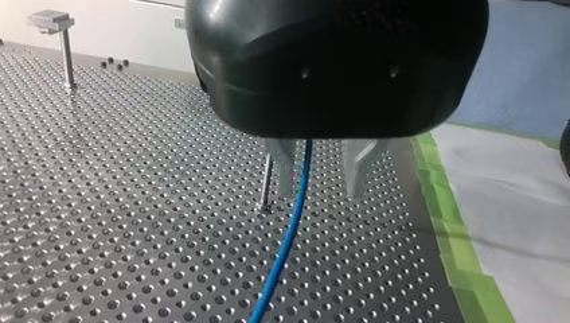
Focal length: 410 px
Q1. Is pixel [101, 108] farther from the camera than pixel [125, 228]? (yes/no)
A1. yes

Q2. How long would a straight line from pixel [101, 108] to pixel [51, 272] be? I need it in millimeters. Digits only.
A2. 332

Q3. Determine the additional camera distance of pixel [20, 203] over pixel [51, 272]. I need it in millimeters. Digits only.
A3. 63

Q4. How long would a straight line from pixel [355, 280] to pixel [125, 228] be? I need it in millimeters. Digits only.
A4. 226

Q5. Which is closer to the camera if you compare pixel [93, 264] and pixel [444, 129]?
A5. pixel [93, 264]

